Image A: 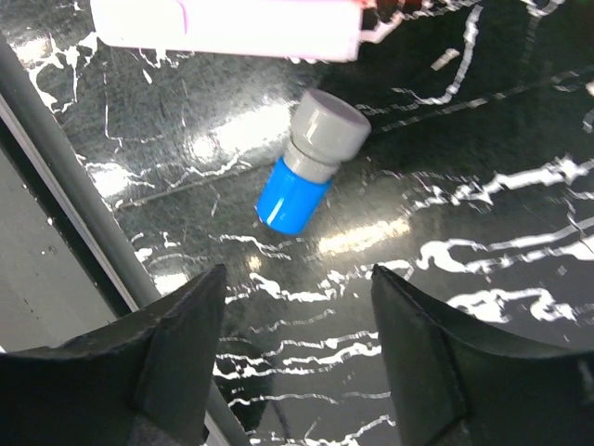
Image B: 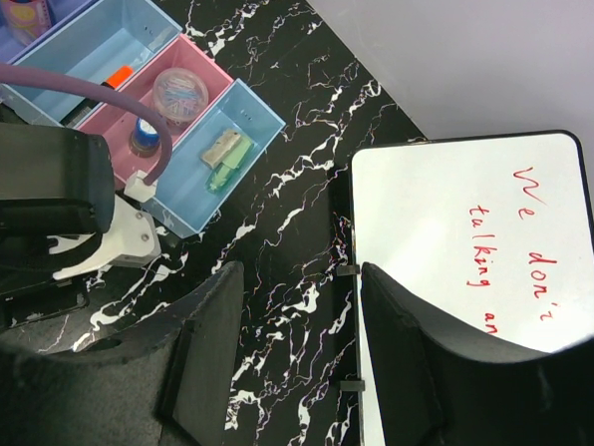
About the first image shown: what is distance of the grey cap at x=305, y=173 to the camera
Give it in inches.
approximately 6.4 inches

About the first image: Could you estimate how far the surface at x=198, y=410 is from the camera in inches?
approximately 4.3 inches

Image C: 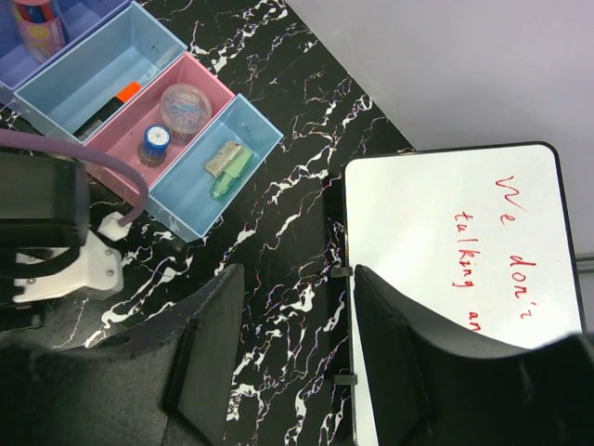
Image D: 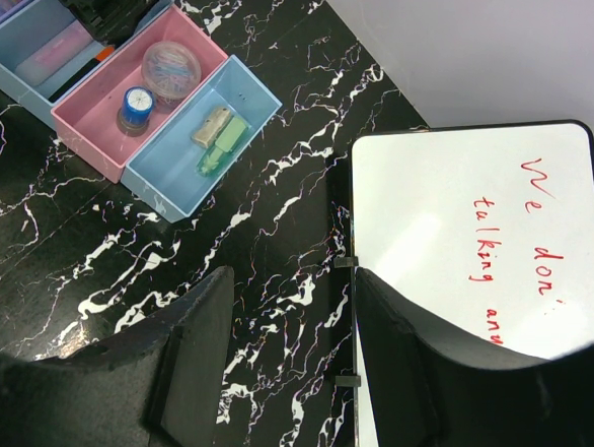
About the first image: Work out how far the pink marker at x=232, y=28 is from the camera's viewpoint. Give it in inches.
approximately 6.0 inches

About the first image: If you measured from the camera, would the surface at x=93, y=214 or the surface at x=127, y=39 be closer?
the surface at x=127, y=39

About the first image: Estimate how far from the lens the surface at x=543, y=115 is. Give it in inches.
approximately 6.3 inches

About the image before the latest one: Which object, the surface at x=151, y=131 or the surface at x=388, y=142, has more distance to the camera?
the surface at x=388, y=142

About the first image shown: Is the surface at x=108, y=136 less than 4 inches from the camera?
no

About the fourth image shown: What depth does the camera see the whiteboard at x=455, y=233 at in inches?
approximately 19.4 inches

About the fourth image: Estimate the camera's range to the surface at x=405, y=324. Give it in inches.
approximately 3.6 inches

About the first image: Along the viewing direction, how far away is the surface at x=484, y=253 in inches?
approximately 7.7 inches

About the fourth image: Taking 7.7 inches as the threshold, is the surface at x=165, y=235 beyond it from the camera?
yes

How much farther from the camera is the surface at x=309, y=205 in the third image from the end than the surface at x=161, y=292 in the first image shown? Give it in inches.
11.6 inches

